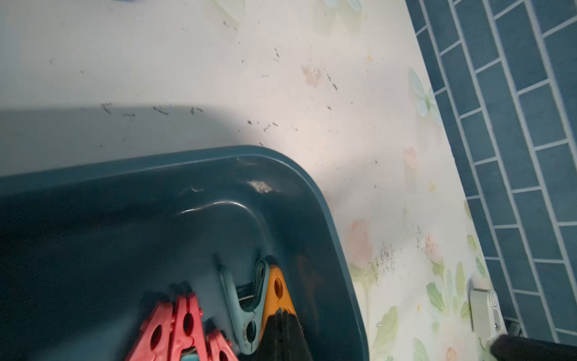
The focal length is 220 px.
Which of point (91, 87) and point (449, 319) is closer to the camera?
point (91, 87)

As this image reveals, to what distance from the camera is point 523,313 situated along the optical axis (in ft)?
1.456

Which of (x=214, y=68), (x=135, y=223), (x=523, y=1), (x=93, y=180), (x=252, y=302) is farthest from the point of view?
(x=523, y=1)

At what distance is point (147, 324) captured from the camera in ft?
0.388

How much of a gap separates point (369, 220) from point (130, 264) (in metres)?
0.230

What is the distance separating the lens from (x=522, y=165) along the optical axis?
40.6 cm

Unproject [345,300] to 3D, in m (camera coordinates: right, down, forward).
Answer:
(0.034, 0.067, 0.127)

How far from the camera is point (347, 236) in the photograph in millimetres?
233

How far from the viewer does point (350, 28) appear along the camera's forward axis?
0.313 metres

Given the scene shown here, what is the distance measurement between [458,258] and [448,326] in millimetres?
108

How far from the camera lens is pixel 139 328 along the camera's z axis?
4.71 inches

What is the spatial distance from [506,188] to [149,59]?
590 millimetres

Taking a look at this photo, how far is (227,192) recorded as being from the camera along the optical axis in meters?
0.156

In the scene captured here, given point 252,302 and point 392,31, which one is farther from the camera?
point 392,31

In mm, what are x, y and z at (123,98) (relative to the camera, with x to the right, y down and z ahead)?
(-109, -50, 143)

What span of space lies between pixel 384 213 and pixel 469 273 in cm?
24.7

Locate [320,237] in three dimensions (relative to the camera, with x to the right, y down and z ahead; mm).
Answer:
(20, 33, 134)

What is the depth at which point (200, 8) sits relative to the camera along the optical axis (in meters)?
0.188

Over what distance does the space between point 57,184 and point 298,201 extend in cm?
10.9

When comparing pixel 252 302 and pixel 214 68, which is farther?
pixel 214 68

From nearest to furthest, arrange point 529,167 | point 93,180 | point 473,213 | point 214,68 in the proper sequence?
1. point 93,180
2. point 214,68
3. point 529,167
4. point 473,213

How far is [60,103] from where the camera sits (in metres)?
0.125

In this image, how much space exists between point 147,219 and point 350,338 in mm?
141
